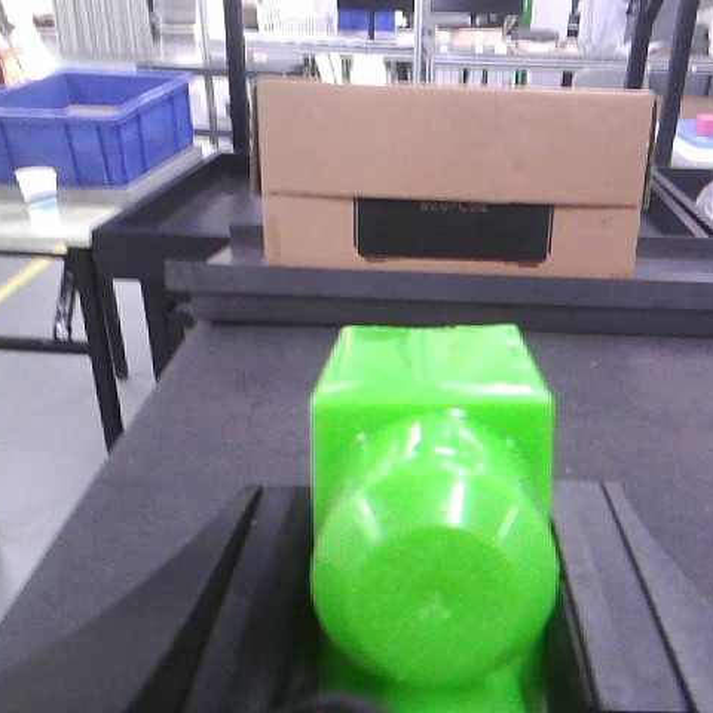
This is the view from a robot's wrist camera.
To move the blue bin at column 80, row 121 closer to the middle of the picture, which way would it have to go, left or right?
(A) right (B) left
A

Compared with the spot now at the image centre, does the blue bin at column 80, row 121 slip out of the picture later or earlier when the camera turns left?
(A) earlier (B) later
B

